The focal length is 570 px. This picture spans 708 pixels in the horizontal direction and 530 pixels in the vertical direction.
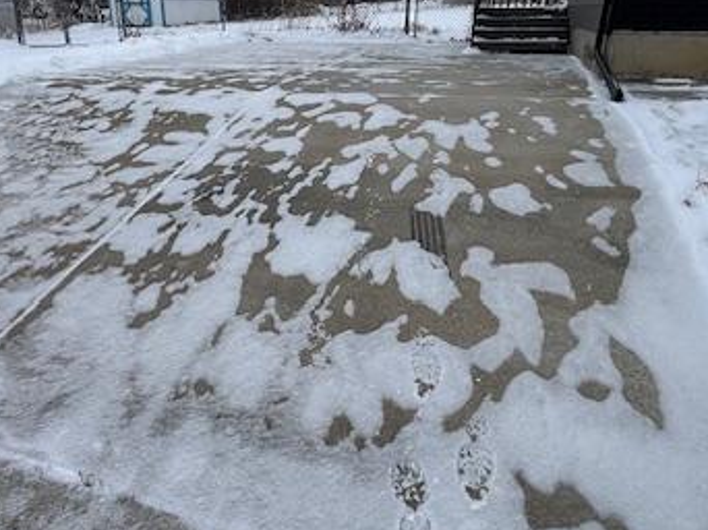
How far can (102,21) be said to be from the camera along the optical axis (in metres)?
23.9

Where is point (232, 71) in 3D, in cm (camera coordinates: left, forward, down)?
(163, 717, -259)

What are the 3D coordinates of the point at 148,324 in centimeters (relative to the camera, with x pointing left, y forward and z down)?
(97, 256, 27)

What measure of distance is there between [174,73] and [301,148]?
12.6 feet

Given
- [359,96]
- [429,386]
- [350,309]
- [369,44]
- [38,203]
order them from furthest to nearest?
[369,44], [359,96], [38,203], [350,309], [429,386]

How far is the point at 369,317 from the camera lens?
2.58m

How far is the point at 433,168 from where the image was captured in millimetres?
3883

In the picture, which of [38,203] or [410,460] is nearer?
[410,460]

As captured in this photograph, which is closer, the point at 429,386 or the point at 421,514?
the point at 421,514

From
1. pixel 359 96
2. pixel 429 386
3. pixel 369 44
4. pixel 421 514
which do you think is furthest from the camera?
pixel 369 44

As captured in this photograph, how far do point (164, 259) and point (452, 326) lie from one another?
1569 millimetres

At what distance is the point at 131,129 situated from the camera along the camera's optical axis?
4863 mm

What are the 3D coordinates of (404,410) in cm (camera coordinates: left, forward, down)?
(-17, 213, 51)

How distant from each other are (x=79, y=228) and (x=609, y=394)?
291 cm

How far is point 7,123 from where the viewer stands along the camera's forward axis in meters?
5.22

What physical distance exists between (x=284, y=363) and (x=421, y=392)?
21.7 inches

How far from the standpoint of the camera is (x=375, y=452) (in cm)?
198

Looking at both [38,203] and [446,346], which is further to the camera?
[38,203]

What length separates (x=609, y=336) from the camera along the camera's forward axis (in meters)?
2.47

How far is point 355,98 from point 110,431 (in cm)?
429

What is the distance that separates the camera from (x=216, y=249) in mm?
3102

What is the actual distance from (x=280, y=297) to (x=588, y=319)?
53.0 inches

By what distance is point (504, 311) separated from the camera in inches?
102
